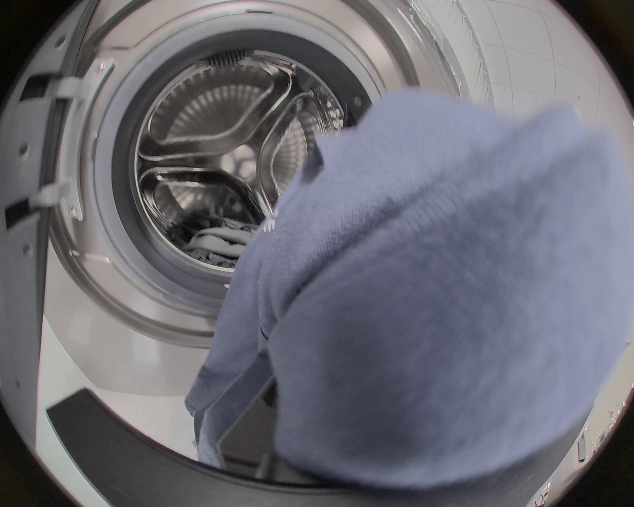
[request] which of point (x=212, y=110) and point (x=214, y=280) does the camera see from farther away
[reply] Point (x=212, y=110), by depth.
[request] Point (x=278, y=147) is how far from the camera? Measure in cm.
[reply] 37.2 cm or so.
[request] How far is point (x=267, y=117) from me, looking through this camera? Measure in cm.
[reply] Looks like 32.0 cm.
